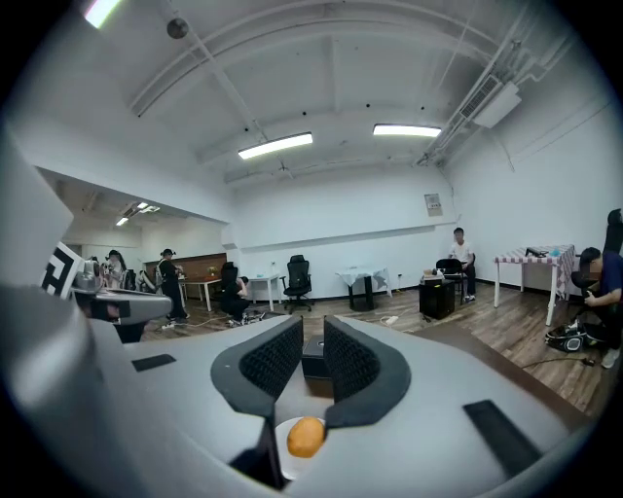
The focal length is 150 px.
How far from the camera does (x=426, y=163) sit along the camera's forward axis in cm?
307.5

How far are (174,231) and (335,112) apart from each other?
6.241 metres

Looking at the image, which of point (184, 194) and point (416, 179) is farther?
point (416, 179)

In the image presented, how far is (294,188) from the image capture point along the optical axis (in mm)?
3666

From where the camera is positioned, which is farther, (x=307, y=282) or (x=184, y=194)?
(x=307, y=282)

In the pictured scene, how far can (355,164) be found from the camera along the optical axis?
11.055 feet

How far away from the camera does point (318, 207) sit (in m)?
3.547

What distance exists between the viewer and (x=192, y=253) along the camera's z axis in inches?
161.96

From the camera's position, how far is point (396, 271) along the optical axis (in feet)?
10.598

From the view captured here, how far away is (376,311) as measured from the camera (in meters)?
2.391

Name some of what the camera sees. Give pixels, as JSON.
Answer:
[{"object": "plate", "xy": [280, 436]}, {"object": "food", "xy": [307, 438]}]

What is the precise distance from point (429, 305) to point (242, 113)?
4124mm

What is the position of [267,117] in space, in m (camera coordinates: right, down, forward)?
(-0.791, -2.200, 2.065)

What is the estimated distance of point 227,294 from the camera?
2.512 m

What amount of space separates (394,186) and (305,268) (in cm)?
300.1

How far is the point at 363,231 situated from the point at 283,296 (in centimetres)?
253.2

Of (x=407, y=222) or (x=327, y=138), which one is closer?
(x=327, y=138)

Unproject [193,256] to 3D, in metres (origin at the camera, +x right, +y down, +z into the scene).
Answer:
(-3.923, 0.441, 4.090)
